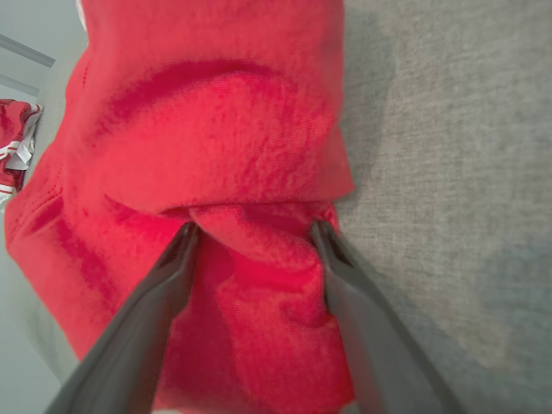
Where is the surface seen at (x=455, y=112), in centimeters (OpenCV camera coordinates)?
(4.4, -2.3, 7.4)

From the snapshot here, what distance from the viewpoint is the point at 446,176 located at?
74 millimetres

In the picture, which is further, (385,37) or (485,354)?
(385,37)

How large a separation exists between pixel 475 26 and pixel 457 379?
85 millimetres

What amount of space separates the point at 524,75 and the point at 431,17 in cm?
2.9

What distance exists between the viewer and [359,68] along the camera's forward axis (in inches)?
3.69

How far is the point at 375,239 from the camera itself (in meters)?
0.086

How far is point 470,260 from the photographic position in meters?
0.069

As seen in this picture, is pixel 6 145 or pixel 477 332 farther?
pixel 6 145

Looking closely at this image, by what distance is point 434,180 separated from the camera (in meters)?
0.076

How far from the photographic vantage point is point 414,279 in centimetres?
7.7

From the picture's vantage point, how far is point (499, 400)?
6.4 cm

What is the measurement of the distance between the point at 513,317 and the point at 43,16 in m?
0.918

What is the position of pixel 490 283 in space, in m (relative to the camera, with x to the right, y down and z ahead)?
(0.047, 0.017, 0.067)

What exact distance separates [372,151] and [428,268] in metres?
0.036

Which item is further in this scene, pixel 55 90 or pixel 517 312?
pixel 55 90

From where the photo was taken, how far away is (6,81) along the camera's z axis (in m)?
0.652

